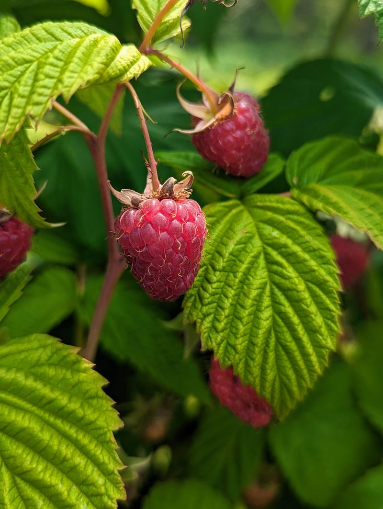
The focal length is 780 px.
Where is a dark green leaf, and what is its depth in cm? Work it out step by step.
Location: (144, 338)
Edges: (87, 277), (205, 401)
Span in the image = sqrt((205 - 87)^2 + (401 - 277)^2) = 171 px
Actual span ≈ 4.8 cm
Depth = focal length * actual span / span in the image = 780 * 4.8 / 171 = 21.9 cm
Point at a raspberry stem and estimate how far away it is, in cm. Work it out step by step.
Location: (147, 140)
Edges: (128, 81), (159, 190)
Span in the image = sqrt((159 - 128)^2 + (190 - 81)^2) = 113 px
Actual span ≈ 2.3 cm
Depth = focal length * actual span / span in the image = 780 * 2.3 / 113 = 15.9 cm
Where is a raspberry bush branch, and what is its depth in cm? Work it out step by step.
Location: (108, 216)
Edges: (92, 360), (118, 83)
Span in the image = sqrt((118 - 92)^2 + (360 - 83)^2) = 278 px
Actual span ≈ 6.4 cm
Depth = focal length * actual span / span in the image = 780 * 6.4 / 278 = 18.0 cm
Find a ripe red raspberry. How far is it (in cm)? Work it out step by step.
Location: (163, 244)
Edges: (159, 200), (168, 299)
Span in the image = sqrt((168 - 159)^2 + (299 - 200)^2) = 99 px
Actual span ≈ 2.0 cm
Depth = focal length * actual span / span in the image = 780 * 2.0 / 99 = 15.8 cm
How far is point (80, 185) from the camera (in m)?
0.242
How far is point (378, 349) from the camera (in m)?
0.280
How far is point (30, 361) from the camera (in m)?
0.171
